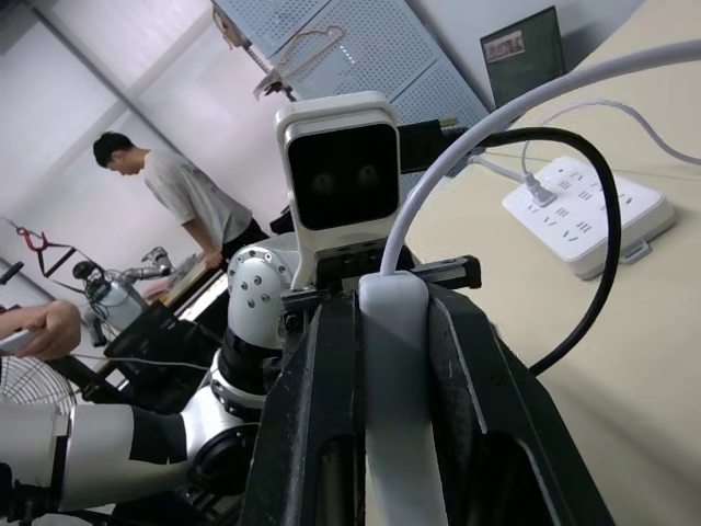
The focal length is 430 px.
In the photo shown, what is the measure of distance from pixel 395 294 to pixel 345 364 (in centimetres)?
2.4

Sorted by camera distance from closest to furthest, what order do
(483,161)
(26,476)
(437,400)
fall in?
(437,400), (26,476), (483,161)

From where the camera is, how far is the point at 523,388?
0.063 m

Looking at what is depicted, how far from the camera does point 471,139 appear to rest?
0.097 m

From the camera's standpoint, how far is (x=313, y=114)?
0.495ft

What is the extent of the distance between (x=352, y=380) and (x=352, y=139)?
10.7 centimetres

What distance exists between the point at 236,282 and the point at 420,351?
0.686 feet

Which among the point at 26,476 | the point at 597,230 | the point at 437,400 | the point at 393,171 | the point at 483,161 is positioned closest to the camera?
the point at 437,400

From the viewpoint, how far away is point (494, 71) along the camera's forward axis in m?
1.208

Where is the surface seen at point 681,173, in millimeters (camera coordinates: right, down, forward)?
(284, -75, 360)

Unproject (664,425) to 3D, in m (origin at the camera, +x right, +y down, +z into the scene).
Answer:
(0.178, 0.091, 0.238)

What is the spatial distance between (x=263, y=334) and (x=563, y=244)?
26.2 cm

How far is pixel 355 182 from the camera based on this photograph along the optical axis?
16.3cm

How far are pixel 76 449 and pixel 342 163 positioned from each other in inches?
10.23

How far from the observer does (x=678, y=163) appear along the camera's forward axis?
1.216 ft

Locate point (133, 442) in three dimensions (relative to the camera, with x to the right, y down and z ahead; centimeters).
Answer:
(-14.6, 12.4, 29.5)

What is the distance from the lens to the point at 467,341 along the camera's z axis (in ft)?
0.230

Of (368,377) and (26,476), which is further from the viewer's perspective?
(26,476)

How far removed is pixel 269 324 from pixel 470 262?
0.145 meters

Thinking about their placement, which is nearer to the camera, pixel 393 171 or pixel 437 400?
pixel 437 400

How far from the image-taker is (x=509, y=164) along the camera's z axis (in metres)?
0.597

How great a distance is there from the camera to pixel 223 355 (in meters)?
0.297

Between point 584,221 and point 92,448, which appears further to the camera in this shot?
point 584,221
